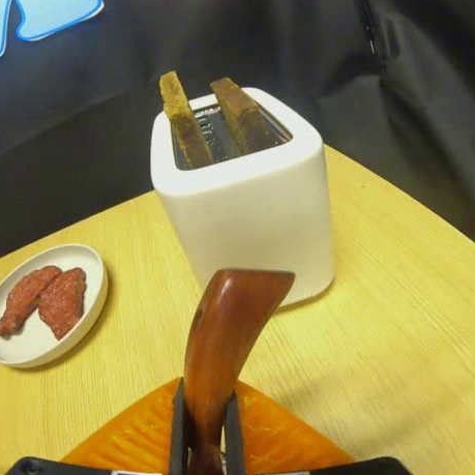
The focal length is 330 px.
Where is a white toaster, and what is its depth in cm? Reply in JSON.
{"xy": [246, 196], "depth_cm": 19.7}
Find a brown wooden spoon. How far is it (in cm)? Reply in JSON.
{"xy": [221, 336], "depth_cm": 10.4}
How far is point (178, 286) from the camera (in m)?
0.355
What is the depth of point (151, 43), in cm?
47.7
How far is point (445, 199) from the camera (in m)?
0.551
